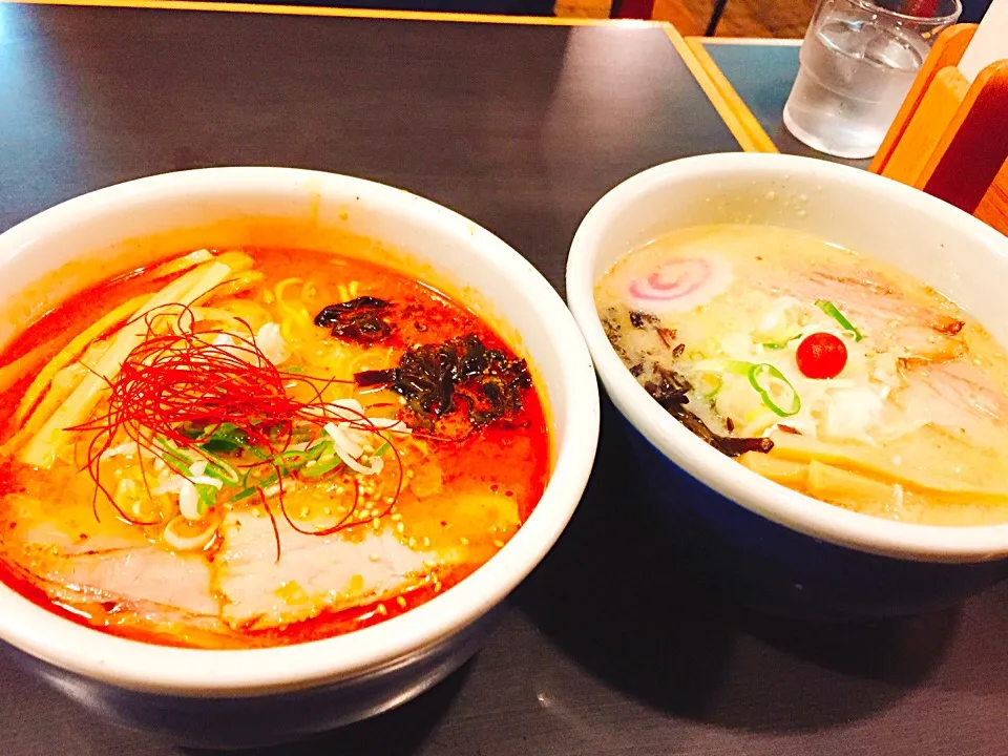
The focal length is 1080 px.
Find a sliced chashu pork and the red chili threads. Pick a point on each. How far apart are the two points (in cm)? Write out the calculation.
Sliced chashu pork: pixel (348, 559), depth ≈ 31.9 cm
Red chili threads: pixel (215, 402), depth ≈ 34.5 cm
Offset across the image ≈ 6.5 cm
Depth offset = 34.5 - 31.9 = 2.6 cm
Distance = √(offset across the image² + depth offset²) = √(6.5² + 2.6²) = 7.0 cm
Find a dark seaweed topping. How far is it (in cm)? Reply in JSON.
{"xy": [455, 380], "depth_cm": 36.9}
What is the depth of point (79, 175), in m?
0.493
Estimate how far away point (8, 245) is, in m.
0.333
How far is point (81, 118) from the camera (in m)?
0.527
